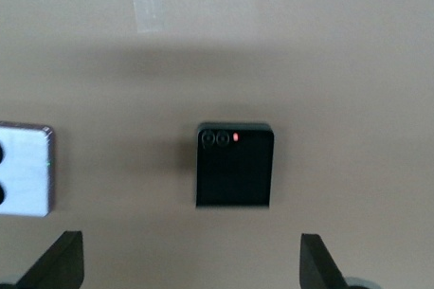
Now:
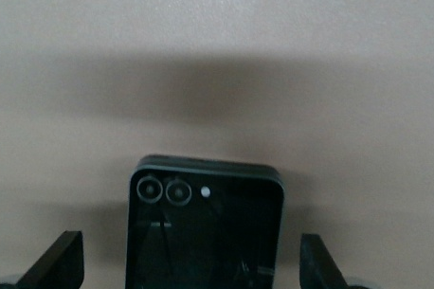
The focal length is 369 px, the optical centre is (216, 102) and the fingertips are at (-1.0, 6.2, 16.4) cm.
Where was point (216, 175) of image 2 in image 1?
[239, 129]
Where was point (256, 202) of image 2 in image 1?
[260, 139]
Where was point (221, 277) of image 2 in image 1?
[245, 177]
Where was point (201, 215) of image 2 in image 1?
[233, 148]
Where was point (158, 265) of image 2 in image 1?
[213, 174]
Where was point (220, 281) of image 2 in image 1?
[245, 179]
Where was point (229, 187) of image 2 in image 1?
[246, 133]
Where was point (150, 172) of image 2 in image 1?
[208, 130]
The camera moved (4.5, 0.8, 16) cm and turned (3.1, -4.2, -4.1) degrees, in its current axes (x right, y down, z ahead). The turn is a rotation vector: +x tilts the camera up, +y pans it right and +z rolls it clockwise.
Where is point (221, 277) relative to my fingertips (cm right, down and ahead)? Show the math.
Same point in image 1: (245, 177)
Lens distortion: small
Without the rotation = (245, 177) rotated by (-3.1, 4.2, 4.1) degrees = (267, 202)
Parallax in y = 202 − 277 = -75 px
Pixels from centre = 202 − 102 = 100 px
Depth = (focal length × move down − pixels from centre × move ahead) / parallax = (369 × 0.8 − 100 × 16) / (-75) = (295.2 − 1600) / (-75) = -1304.8 / (-75) = 17.4 cm
Right of the camera = (x − centre x) × depth / focal length = (221 − 216) × 17.4 / 369 = 0.2 cm
Down from the camera = (y − centre y) × depth / focal length = (277 − 102) × 17.4 / 369 = 8.3 cm
Offset = (right, down, depth) − fingertips = (0.2, 8.3, 17.4) − (-1.0, 6.2, 16.4) = (1.2, 2.1, 1.0) cm
Between the fingers? no
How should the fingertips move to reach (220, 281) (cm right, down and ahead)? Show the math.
Same point in image 1: (245, 179)
Lens distortion: small
Without the rotation = (245, 179) rotated by (-3.1, 4.2, 4.1) degrees = (267, 204)
Parallax in y = 204 − 281 = -77 px
Pixels from centre = 204 − 102 = 102 px
Depth = (focal length × move down − pixels from centre × move ahead) / parallax = (369 × 0.8 − 102 × 16) / (-77) = (295.2 − 1632) / (-77) = -1336.8 / (-77) = 17.4 cm
Right of the camera = (x − centre x) × depth / focal length = (220 − 216) × 17.4 / 369 = 0.2 cm
Down from the camera = (y − centre y) × depth / focal length = (281 − 102) × 17.4 / 369 = 8.4 cm
Offset = (right, down, depth) − fingertips = (0.2, 8.4, 17.4) − (-1.0, 6.2, 16.4) = (1.2, 2.2, 1.0) cm
Between the fingers? no
